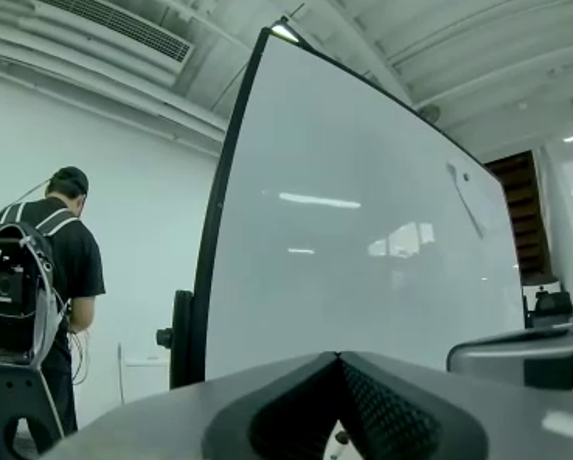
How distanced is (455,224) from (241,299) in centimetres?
58.2

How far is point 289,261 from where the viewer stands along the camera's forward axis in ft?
1.092

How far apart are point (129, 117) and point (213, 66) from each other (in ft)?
2.694

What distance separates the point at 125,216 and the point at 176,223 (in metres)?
0.405

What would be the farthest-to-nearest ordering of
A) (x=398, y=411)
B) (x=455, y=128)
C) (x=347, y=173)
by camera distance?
(x=455, y=128), (x=347, y=173), (x=398, y=411)

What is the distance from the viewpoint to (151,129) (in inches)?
70.75

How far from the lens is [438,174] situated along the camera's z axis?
55.9 centimetres

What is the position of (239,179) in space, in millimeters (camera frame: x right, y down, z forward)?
(-67, -72, 333)

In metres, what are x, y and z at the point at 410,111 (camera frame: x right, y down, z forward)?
(0.357, -0.357, 0.585)

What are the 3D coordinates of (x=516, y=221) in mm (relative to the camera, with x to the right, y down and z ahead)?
(2943, -110, 2165)

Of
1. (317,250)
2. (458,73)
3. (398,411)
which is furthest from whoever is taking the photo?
(458,73)

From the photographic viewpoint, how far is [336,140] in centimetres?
42.8

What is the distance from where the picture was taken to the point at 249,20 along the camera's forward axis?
1253 mm

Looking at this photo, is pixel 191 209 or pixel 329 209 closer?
pixel 329 209

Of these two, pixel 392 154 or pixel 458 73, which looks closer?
pixel 392 154

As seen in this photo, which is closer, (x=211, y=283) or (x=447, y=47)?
(x=211, y=283)

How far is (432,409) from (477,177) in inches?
37.57

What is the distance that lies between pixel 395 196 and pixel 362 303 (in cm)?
24.1

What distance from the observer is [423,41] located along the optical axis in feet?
3.717

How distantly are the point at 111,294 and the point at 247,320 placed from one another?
180.8 centimetres

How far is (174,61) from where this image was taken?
1399 mm

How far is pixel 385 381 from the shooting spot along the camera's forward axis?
7.1cm

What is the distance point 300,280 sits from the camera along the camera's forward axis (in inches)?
13.09
